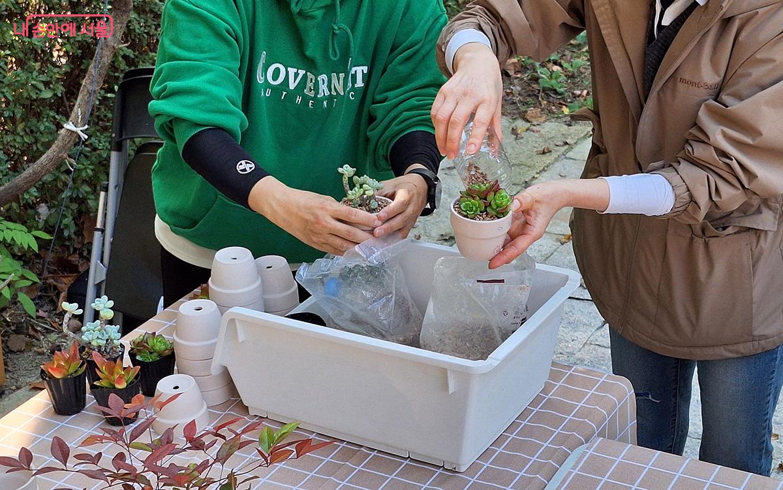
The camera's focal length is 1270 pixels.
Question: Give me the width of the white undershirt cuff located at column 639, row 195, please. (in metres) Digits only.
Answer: 0.06

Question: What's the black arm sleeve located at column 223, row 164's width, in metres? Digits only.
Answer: 0.07

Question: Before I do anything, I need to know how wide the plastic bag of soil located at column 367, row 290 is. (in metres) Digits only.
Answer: 0.18

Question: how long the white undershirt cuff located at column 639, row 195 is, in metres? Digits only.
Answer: 0.09

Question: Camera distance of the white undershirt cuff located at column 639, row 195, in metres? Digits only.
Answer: 1.80

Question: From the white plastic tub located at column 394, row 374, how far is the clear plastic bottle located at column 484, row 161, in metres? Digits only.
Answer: 0.37

